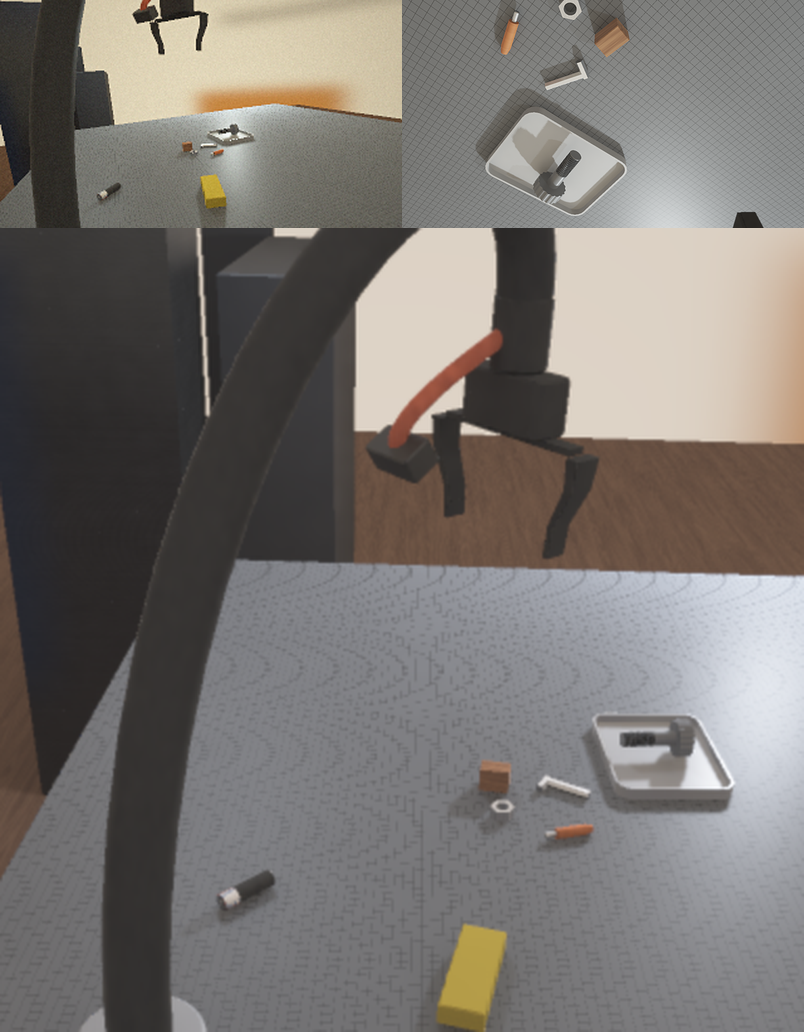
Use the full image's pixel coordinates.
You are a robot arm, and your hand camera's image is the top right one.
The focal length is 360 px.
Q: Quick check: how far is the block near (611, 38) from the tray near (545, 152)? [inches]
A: 6.9in
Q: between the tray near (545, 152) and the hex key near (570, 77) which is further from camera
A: the tray
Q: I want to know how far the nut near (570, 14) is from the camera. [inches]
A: 13.6in
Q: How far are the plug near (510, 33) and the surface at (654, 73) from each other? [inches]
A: 6.1in
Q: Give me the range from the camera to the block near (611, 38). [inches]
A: 13.5in
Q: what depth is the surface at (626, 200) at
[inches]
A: 19.6in
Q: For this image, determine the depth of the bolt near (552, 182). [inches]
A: 17.2in
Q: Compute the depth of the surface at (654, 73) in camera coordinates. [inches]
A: 15.4in
